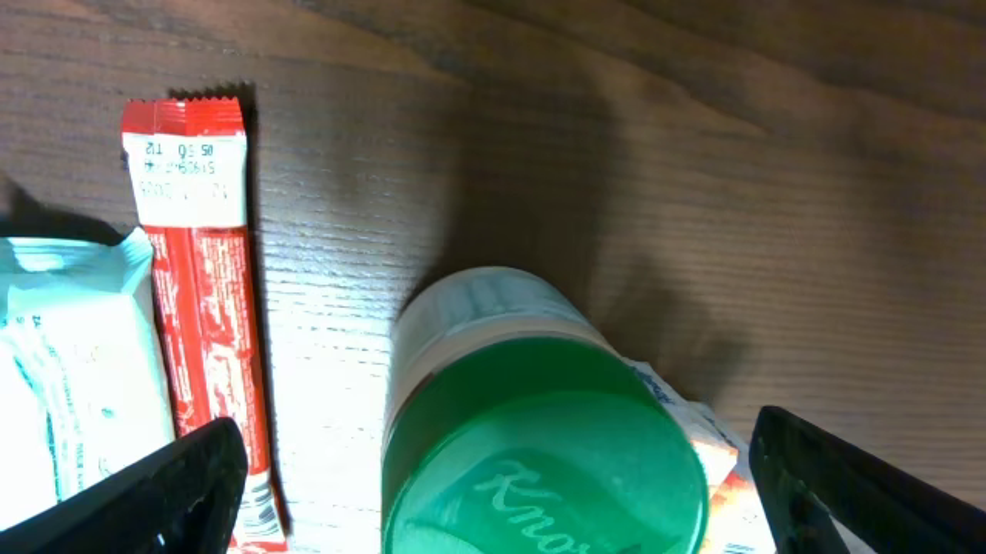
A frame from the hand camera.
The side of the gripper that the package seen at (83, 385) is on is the left.
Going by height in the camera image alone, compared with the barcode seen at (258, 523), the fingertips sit higher.
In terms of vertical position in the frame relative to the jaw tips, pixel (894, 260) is further up.
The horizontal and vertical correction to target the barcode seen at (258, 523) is 8 cm to the left and 8 cm down.
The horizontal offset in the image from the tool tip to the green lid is 1 cm to the right.
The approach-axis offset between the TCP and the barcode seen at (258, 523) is 5 cm.
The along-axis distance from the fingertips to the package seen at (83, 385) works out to 4 cm.
